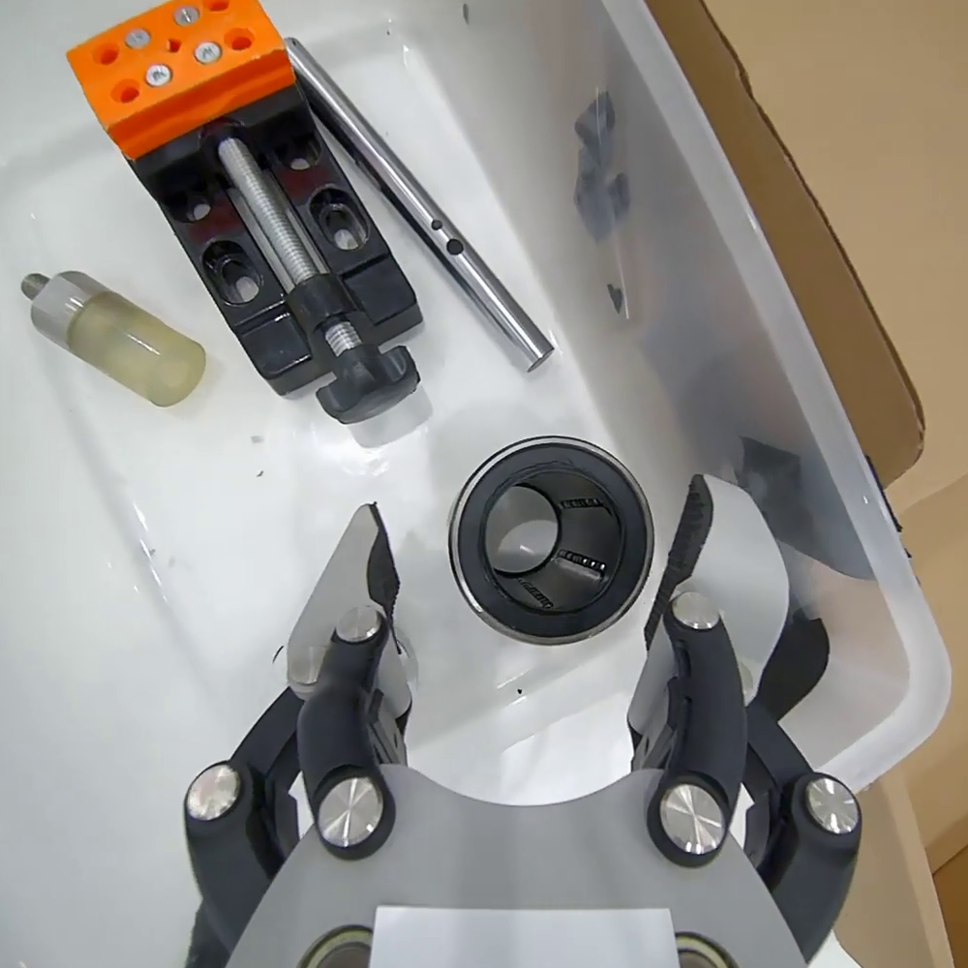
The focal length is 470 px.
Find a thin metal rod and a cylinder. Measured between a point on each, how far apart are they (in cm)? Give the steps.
Thin metal rod: at (367, 147), depth ≈ 16.8 cm
Cylinder: at (91, 320), depth ≈ 13.9 cm
Gap across the image ≈ 10.5 cm
Depth gap = 16.8 - 13.9 = 2.9 cm
Total distance = √(gap across the image² + depth gap²) = √(10.5² + 2.9²) = 10.9 cm
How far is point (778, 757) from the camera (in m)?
0.077
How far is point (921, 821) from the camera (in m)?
0.213
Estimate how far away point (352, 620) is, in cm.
9.0
